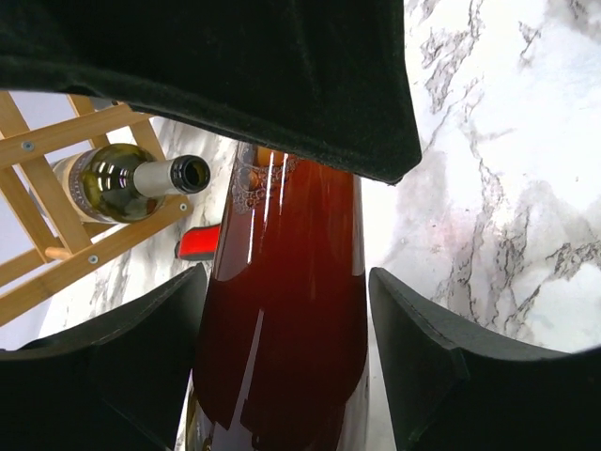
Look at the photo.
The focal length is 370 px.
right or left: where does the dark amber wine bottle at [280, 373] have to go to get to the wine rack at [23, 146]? Left.
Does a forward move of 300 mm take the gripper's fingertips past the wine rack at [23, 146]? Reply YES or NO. YES.
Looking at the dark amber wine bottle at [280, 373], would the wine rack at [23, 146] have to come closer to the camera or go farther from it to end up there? Closer.
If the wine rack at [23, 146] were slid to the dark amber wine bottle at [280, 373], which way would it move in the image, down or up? Down.
